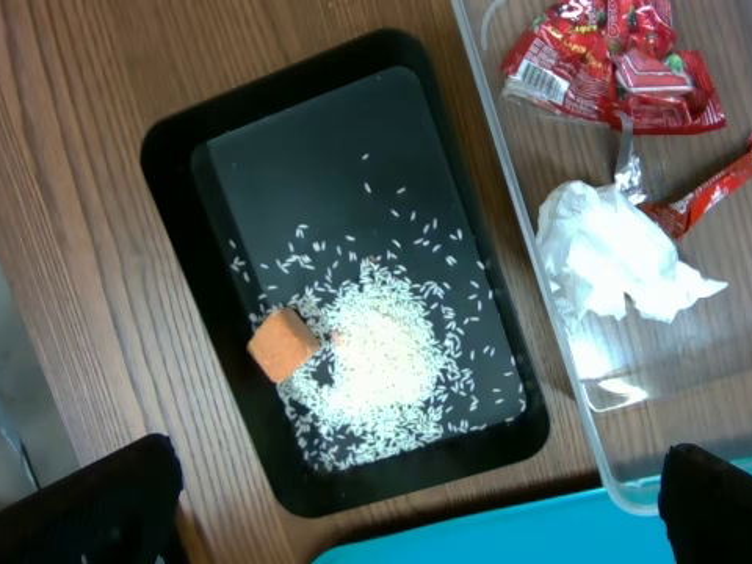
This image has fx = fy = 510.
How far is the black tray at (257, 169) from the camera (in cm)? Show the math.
Real span ≈ 27.6 cm
Edge pixels: (271, 76), (419, 487)
Apparent span = √((419 - 271)² + (487 - 76)²) = 437 px
Depth = focal length · real span / apparent span = 510 · 27.6 / 437 = 32.2 cm
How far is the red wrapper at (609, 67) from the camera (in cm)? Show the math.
Real span ≈ 11.4 cm
Edge pixels: (503, 67), (705, 67)
Apparent span = 705 - 503 = 202 px
Depth = focal length · real span / apparent span = 510 · 11.4 / 202 = 28.8 cm
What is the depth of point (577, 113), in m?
0.312
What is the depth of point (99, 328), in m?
0.369
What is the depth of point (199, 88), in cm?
33.6
